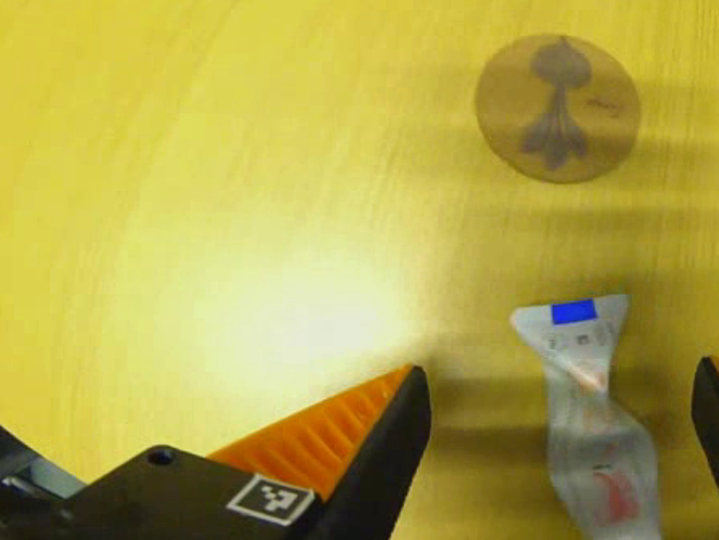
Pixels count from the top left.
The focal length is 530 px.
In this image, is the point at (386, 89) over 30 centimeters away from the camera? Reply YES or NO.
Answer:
NO.
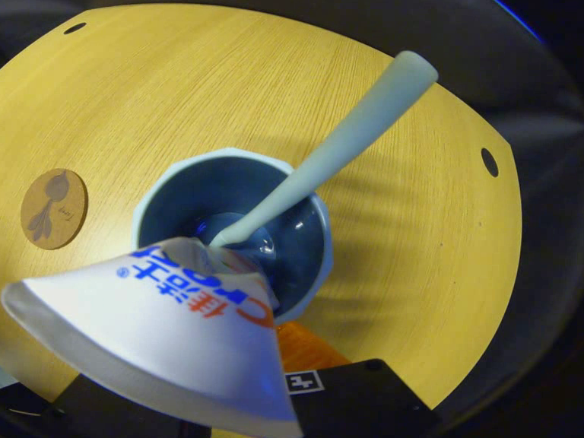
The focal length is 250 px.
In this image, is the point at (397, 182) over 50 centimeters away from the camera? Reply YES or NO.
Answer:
NO.
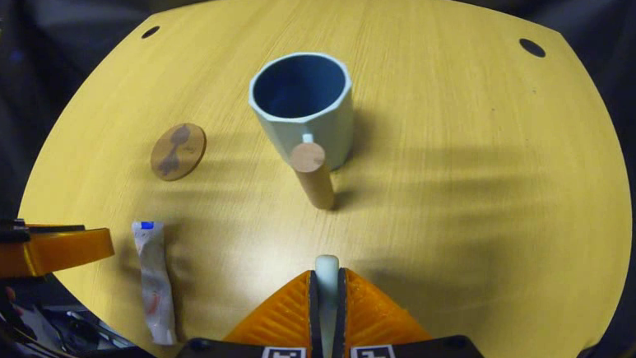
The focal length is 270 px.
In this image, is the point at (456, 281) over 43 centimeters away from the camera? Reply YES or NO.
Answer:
NO.
